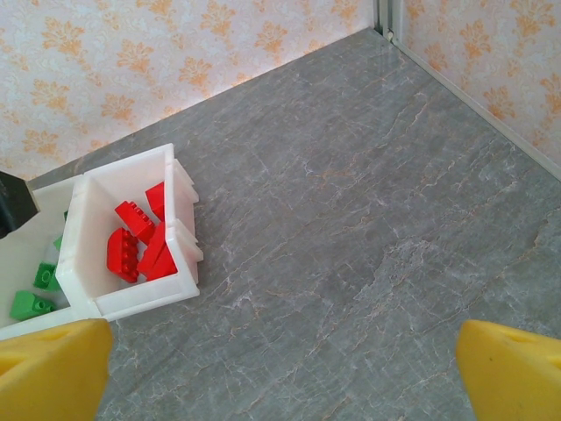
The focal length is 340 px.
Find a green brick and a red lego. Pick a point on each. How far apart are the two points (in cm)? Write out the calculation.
Green brick: pixel (46, 280), depth ≈ 41.6 cm
Red lego: pixel (121, 245), depth ≈ 40.0 cm
Difference in the image plane ≈ 11.1 cm
Depth difference = 41.6 - 40.0 = 1.6 cm
Straight-line distance = sqrt(difference in the image plane^2 + depth difference^2) = sqrt(11.1^2 + 1.6^2) = 11.2 cm
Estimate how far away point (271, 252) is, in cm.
38.9
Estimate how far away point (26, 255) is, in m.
0.44
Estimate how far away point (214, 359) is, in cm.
33.8
